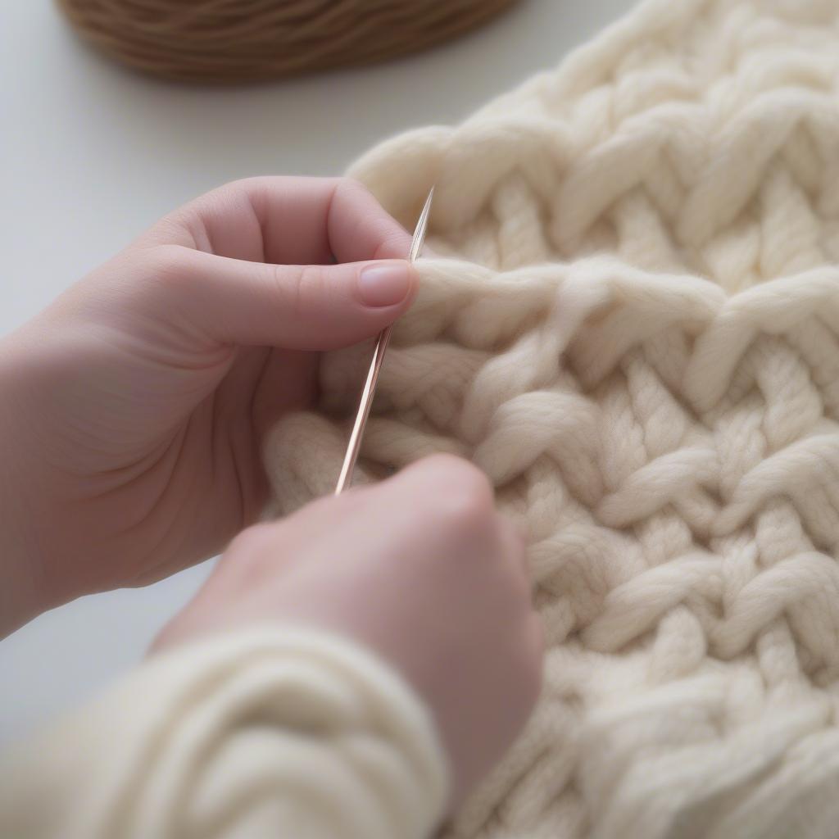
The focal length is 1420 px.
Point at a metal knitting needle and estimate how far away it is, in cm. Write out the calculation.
Pixel: (378, 365)
Edges: (337, 493), (433, 188)
Size in the image = √((433 - 337)² + (493 - 188)²) = 320 px
Physical size ≈ 7.8 cm
Depth = focal length · physical size / size in the image = 1420 · 7.8 / 320 = 34.6 cm
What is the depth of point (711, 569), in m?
0.34
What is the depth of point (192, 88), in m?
0.51
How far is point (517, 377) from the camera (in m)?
0.36
